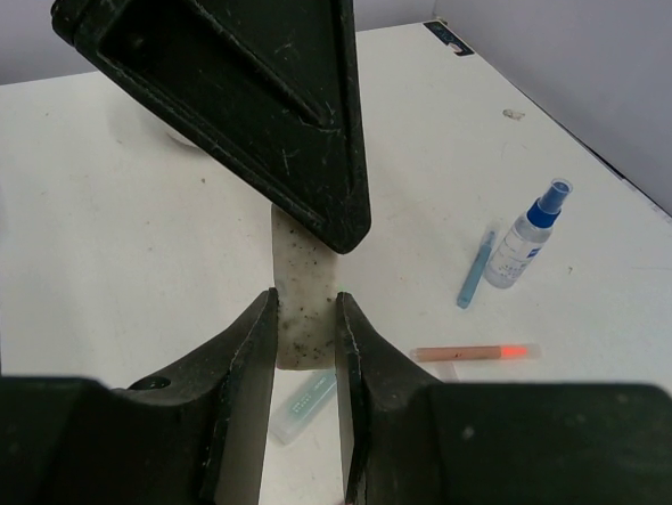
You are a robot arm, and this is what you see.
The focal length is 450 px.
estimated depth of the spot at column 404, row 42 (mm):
730
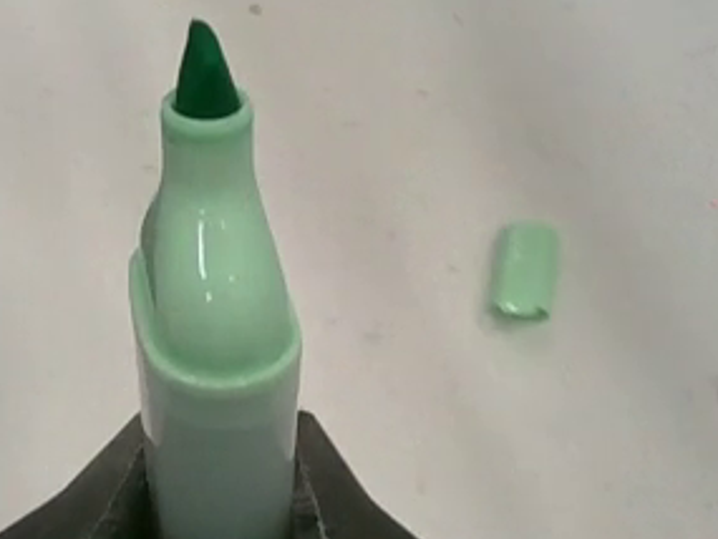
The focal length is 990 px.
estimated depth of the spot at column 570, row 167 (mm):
433
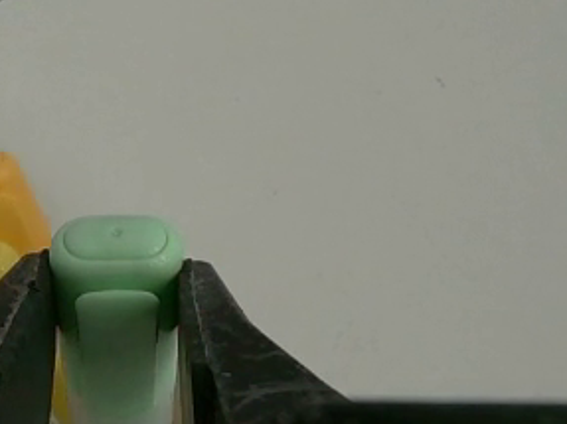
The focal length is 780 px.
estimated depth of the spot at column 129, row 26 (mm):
361
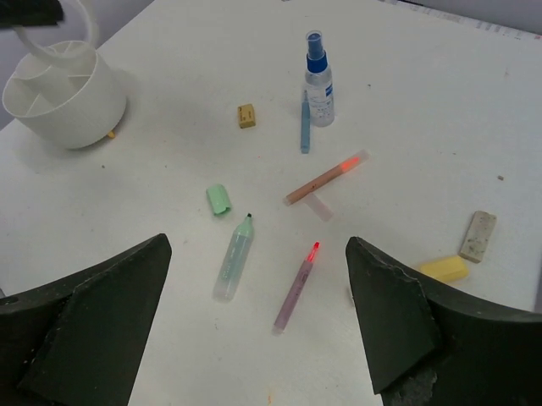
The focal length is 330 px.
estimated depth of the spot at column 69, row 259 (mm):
438
